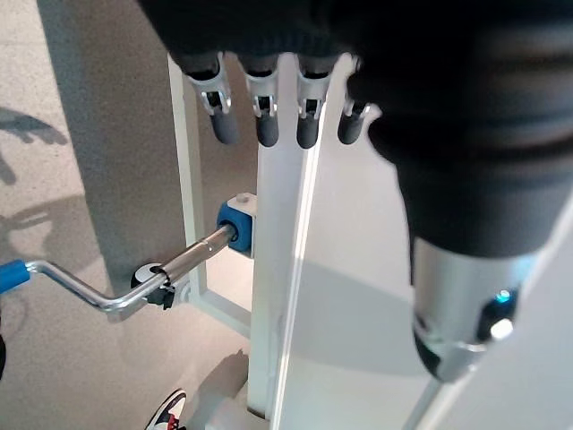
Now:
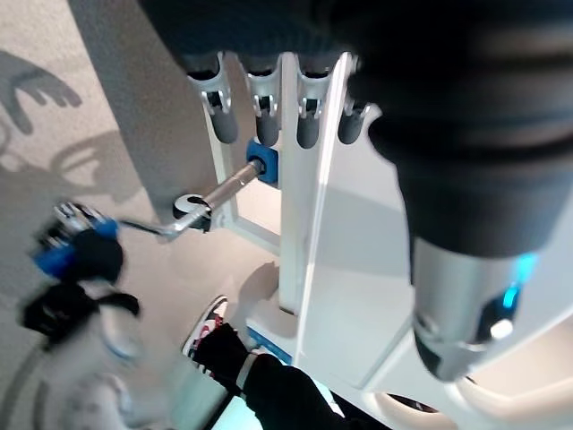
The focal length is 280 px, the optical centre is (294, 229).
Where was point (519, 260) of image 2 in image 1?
on the gripper
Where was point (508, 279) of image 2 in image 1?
on the gripper
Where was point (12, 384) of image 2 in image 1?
out of view
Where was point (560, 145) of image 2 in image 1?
on the gripper
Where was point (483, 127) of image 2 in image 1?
on the gripper
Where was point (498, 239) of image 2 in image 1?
on the gripper
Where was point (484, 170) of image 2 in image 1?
on the gripper
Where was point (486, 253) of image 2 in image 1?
on the gripper
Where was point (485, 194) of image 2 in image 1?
on the gripper
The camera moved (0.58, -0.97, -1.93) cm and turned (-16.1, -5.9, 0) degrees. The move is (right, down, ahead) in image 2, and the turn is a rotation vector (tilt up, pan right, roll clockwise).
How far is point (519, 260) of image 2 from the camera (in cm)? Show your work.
Match in image 1: it moves with the camera, so can't triangulate
Estimated depth ≈ 5.6 cm
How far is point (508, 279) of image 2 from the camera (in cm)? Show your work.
Match in image 1: it moves with the camera, so can't triangulate
Estimated depth ≈ 6.2 cm
